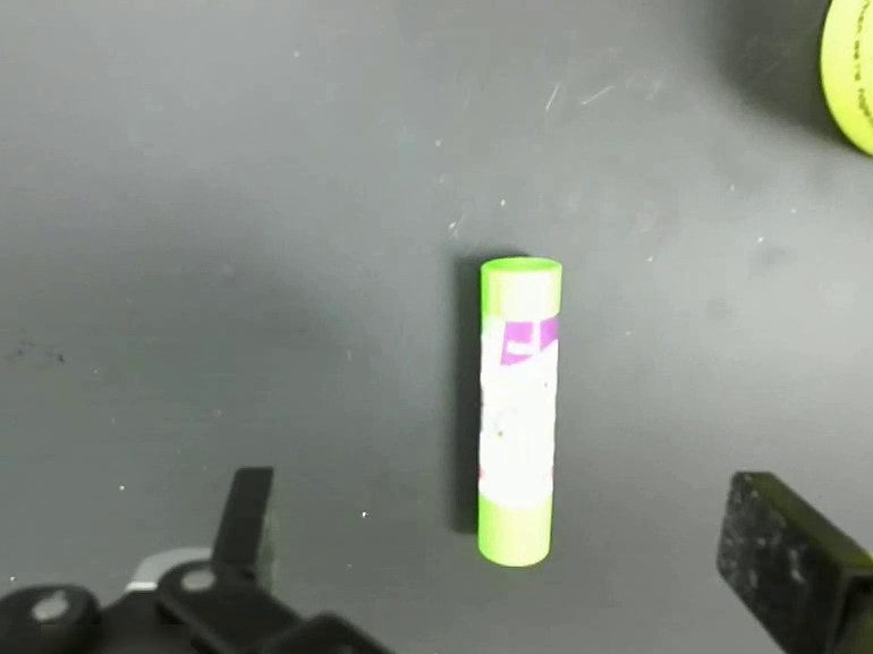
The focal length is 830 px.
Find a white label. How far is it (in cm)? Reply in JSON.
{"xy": [519, 446], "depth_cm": 28.3}
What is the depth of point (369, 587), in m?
0.33
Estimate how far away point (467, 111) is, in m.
0.27
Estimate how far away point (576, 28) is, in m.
0.27
